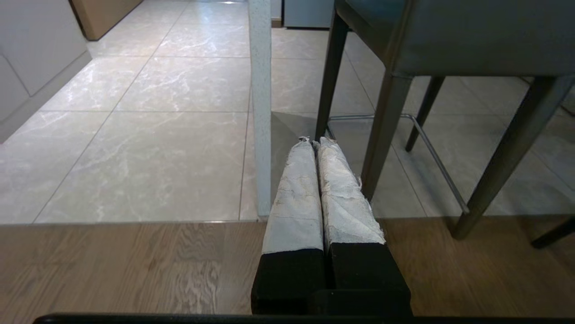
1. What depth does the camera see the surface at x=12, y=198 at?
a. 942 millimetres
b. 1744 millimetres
a.
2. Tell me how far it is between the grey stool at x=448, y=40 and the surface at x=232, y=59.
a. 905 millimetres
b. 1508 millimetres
b.
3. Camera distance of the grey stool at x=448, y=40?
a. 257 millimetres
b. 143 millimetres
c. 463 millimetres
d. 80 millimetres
c.
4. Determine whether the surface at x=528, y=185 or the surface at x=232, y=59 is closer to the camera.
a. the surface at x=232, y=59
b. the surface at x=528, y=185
b.
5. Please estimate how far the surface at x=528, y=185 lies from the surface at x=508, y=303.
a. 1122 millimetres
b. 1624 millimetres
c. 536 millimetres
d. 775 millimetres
c.
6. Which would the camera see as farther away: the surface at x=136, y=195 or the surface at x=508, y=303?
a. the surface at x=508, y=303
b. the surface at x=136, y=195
b.
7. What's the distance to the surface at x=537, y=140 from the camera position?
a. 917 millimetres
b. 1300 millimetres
b.
